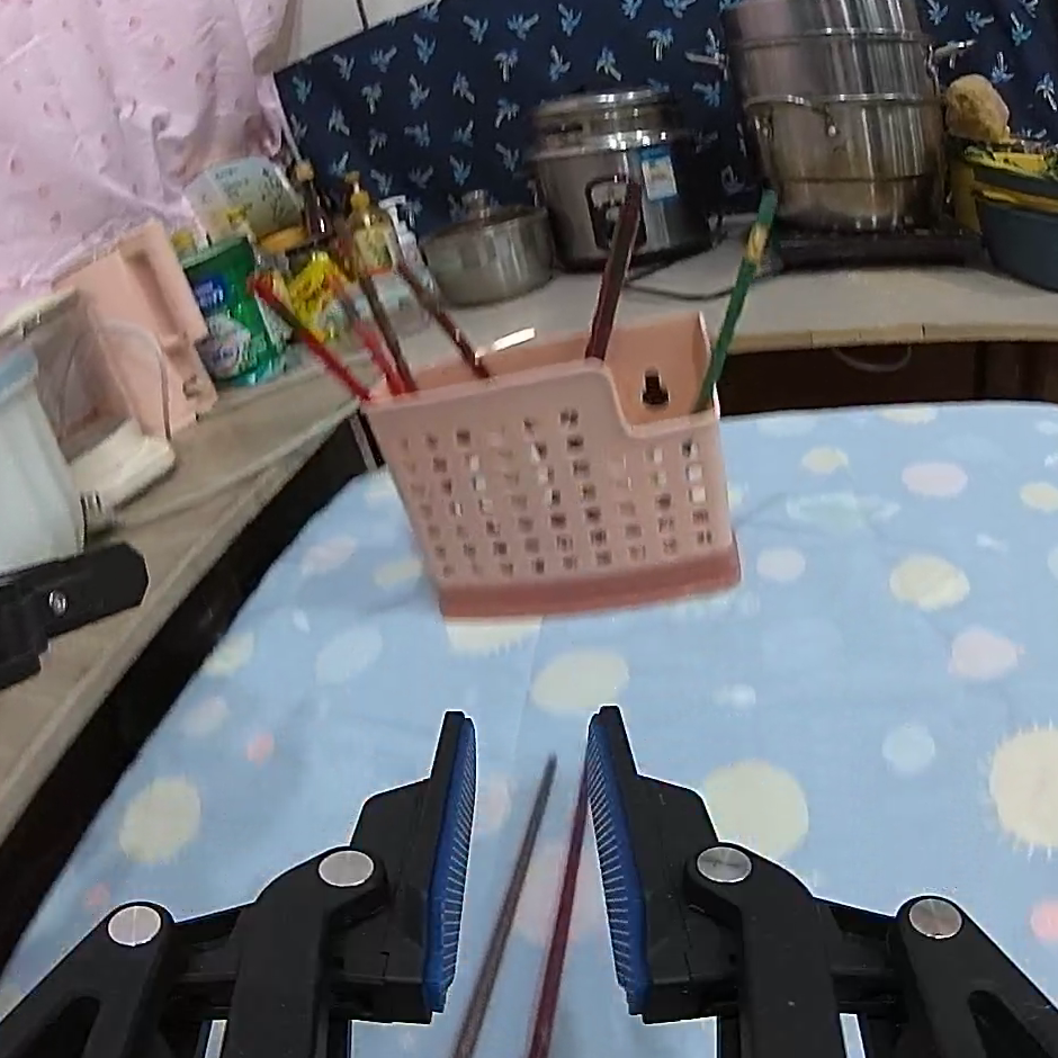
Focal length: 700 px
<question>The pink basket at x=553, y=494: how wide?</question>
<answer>roughly 17.7 cm</answer>
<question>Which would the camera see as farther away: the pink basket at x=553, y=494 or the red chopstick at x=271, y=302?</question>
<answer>The pink basket is farther.</answer>
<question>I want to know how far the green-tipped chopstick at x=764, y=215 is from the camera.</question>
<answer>Around 31.8 cm.</answer>
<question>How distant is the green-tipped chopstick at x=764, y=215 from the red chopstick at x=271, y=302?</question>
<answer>Looks like 25.6 cm.</answer>
